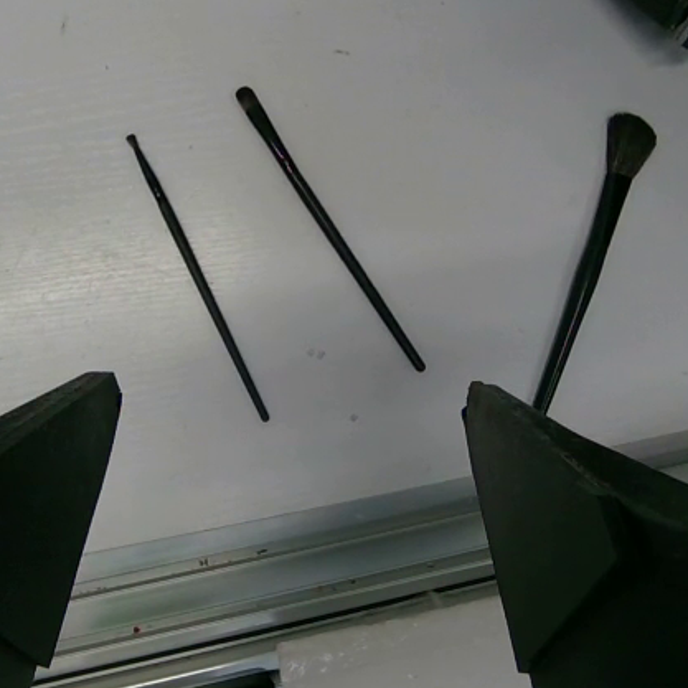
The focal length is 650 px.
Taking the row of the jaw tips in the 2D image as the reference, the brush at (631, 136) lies above it.
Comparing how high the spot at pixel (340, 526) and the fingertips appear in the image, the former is lower.
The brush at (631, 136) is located 297 millimeters from the end effector's fingertips.
